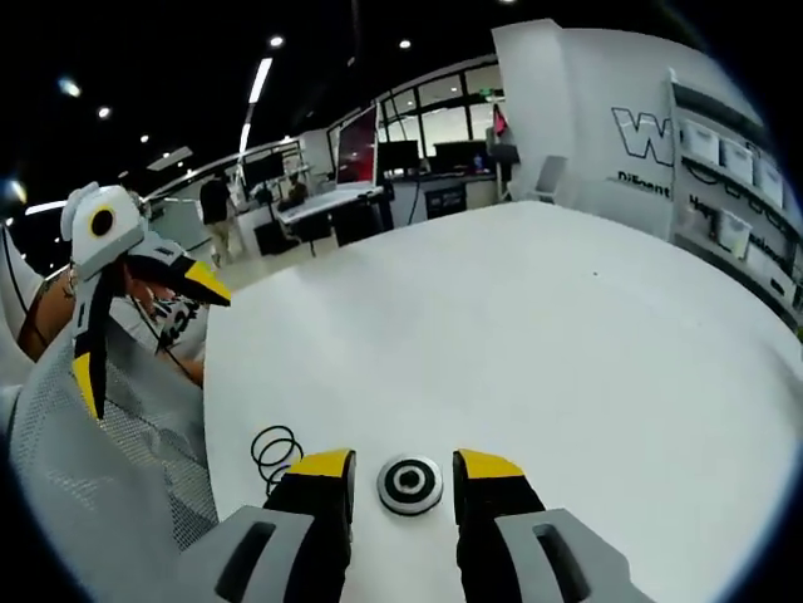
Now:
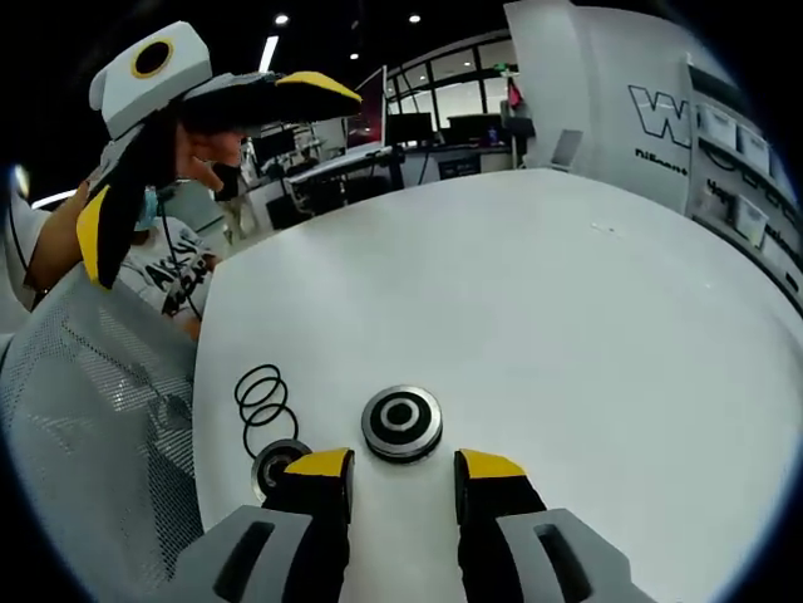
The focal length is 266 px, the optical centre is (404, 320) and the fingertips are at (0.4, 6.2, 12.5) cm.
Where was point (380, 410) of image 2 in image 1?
[393, 475]
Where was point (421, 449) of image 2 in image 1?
[427, 505]
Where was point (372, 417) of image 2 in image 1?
[386, 480]
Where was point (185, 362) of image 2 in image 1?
[192, 413]
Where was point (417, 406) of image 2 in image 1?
[423, 473]
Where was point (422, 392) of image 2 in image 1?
[427, 460]
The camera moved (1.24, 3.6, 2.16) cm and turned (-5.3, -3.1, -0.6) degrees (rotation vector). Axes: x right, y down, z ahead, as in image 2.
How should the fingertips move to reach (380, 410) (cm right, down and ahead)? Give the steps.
In image 1: (393, 475)
Lens distortion: too large to triangulate
Estimated depth ≈ 13.3 cm
Right of the camera ≈ -1.2 cm
Down from the camera ≈ 4.7 cm
From the fingertips = (right, down, depth) − fingertips = (-1.2, 4.7, 13.3) − (0.4, 6.2, 12.5) = (-1.6, -1.5, 0.8) cm
Would the fingertips close on that exact spot? maybe
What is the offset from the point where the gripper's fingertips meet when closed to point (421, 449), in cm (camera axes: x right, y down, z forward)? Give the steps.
In image 1: (427, 505)
Lens distortion: too large to triangulate
Estimated depth ≈ 11.7 cm
Right of the camera ≈ 0.8 cm
Down from the camera ≈ 6.2 cm
From the fingertips = (right, down, depth) − fingertips = (0.8, 6.2, 11.7) − (0.4, 6.2, 12.5) = (0.4, 0.0, -0.8) cm
Would the fingertips close on that exact spot? yes
